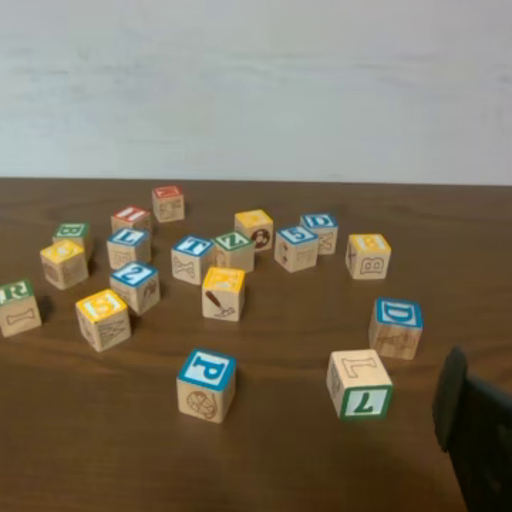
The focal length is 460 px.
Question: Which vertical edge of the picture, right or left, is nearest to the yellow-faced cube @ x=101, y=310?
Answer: left

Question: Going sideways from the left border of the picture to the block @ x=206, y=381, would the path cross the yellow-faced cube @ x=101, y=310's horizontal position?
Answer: yes

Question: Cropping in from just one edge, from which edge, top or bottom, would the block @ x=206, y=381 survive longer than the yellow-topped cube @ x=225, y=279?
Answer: top

